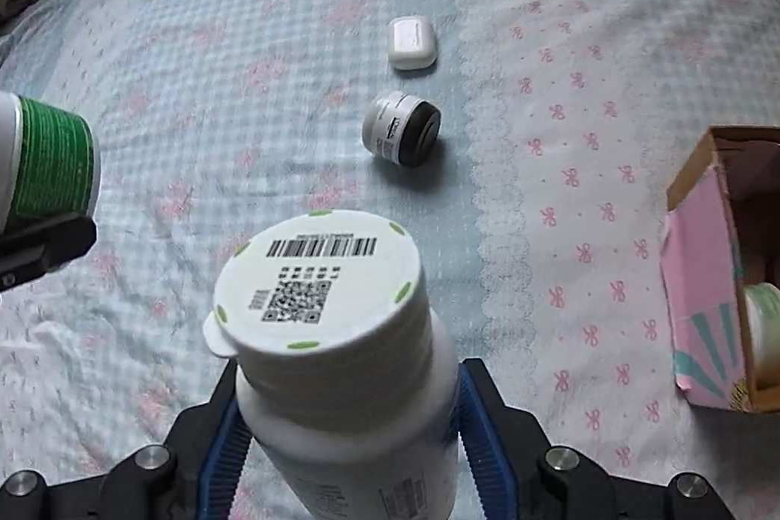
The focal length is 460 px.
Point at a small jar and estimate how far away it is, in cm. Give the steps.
Location: (402, 130)
Endpoints: (389, 162), (411, 94)
Span in the image = sqrt((411 - 389)^2 + (162 - 94)^2) = 71 px
Physical span: about 5.6 cm
Distance = focal length * physical span / span in the image = 460 * 5.6 / 71 = 36.3 cm
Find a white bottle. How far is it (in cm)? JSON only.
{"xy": [353, 415], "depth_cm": 7.8}
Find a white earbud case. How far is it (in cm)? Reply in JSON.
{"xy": [411, 41], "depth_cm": 38.6}
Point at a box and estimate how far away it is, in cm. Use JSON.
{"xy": [699, 280], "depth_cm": 23.9}
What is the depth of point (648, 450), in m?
0.258
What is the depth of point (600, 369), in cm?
28.8
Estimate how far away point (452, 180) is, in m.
0.359
